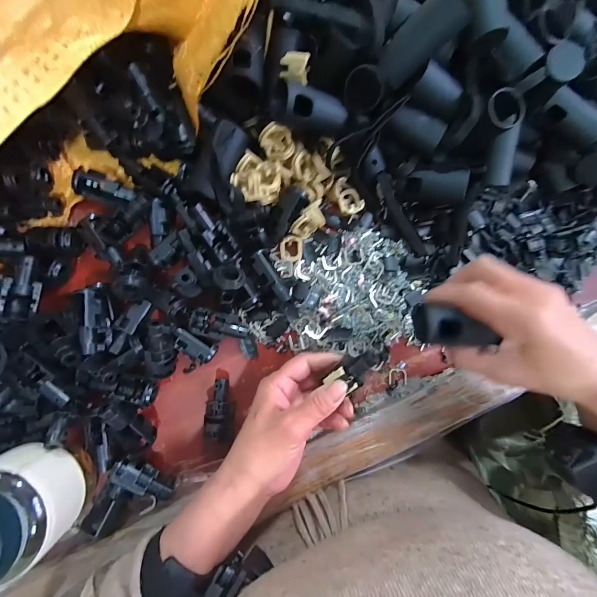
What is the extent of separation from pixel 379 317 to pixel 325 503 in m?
0.171

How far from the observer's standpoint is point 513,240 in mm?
299

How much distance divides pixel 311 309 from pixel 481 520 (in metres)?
0.191

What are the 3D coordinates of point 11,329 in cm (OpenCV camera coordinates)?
(-22.1, 2.4, 22.9)

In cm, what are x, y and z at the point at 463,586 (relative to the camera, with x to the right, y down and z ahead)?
(8.3, 14.5, 15.0)

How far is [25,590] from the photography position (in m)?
0.239

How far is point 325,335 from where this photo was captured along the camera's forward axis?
295 mm

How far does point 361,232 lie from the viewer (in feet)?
1.009

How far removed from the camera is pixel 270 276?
0.267 m

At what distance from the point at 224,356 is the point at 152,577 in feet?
0.522

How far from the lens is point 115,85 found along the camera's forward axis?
27.0 centimetres

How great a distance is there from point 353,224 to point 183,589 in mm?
317

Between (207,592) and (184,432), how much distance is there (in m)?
0.117

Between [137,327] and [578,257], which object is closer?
[137,327]

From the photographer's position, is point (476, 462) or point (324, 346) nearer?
point (324, 346)

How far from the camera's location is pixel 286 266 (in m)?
0.299

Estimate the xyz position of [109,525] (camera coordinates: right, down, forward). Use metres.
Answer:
(-0.156, 0.187, 0.246)

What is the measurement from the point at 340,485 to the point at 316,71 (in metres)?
0.353

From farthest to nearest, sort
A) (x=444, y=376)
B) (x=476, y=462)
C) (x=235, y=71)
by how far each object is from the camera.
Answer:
(x=476, y=462), (x=444, y=376), (x=235, y=71)

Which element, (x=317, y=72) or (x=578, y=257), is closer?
(x=317, y=72)

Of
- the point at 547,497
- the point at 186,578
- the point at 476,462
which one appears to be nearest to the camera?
the point at 186,578

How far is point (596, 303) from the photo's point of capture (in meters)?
0.337

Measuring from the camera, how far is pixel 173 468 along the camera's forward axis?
0.895 ft
